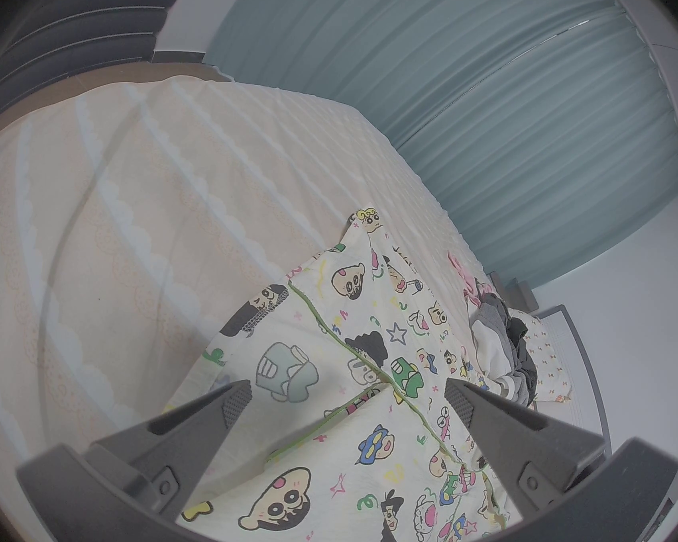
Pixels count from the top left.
[request] Which one's further back, pixel 212,296 or pixel 477,254?
[reply] Pixel 477,254
[request] Compute the depth of pixel 196,169 in camera coordinates. Report lengths in mm.
[reply] Around 167 mm
[request] How much deeper does pixel 273,178 sit in the image than pixel 321,321, in mm?
[reply] Around 57 mm
[request] What is the depth value of pixel 183,175, in mm?
[reply] Around 155 mm
